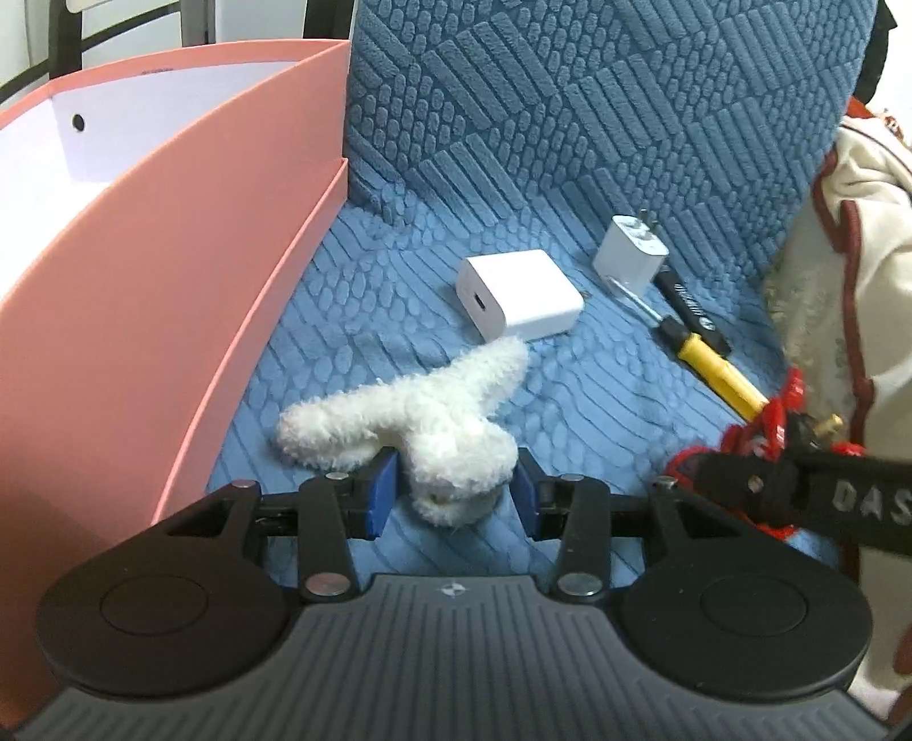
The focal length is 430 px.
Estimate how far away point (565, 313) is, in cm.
22.6
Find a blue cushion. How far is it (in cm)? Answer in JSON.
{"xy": [513, 143], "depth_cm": 25.7}
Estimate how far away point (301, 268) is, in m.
0.226
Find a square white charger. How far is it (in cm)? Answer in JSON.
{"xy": [516, 300], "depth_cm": 21.7}
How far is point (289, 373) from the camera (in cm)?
19.5
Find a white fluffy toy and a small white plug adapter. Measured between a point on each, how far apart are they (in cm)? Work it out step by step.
White fluffy toy: pixel (422, 419), depth ≈ 14.8 cm
Small white plug adapter: pixel (630, 251), depth ≈ 26.1 cm
Gap across the image ≈ 15.6 cm
Depth gap = 26.1 - 14.8 = 11.3 cm
Distance = √(gap across the image² + depth gap²) = √(15.6² + 11.3²) = 19.3 cm
